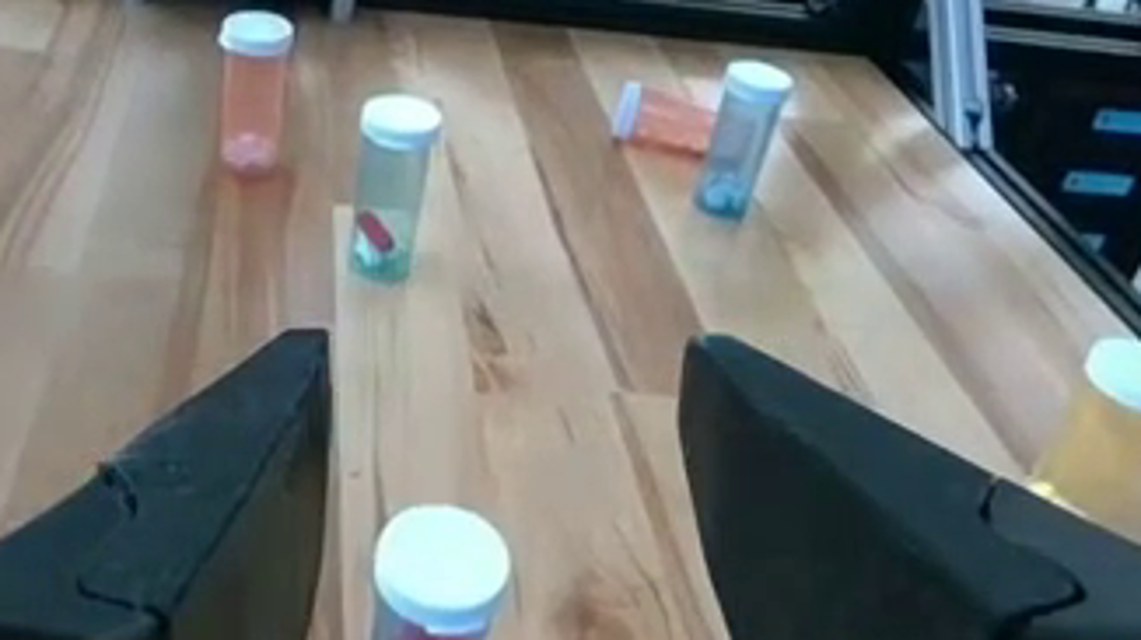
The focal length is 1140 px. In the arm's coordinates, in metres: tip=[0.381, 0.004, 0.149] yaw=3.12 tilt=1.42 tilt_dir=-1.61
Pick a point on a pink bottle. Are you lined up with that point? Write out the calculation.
Pink bottle: pixel (428, 631)
Where the gripper would land if lowered vertically: below the picture
Error right in the picture ≈ 0.004 m
Error up in the picture ≈ 0.062 m
Picture right, in the arm's axes = (cos(yaw), sin(yaw)) = (cos(3.12), sin(3.12)) = (-1.000, 0.022)
Picture up, in the arm's axes = (-sin(yaw), cos(yaw)) = (-0.022, -1.000)
Move = error right × picture right + error up × picture up = 0.004 × (-1.000, 0.022) + 0.062 × (-0.022, -1.000) = (-0.005, -0.062) m
Goal = tip + move = (0.381, 0.004) + (-0.005, -0.062) = (0.376, -0.058) m
Length of the move = √((-0.005)² + (-0.062)²) = 0.062 m
Lined up (within 0.02 m)? 0.062 ≥ 0.02, so no
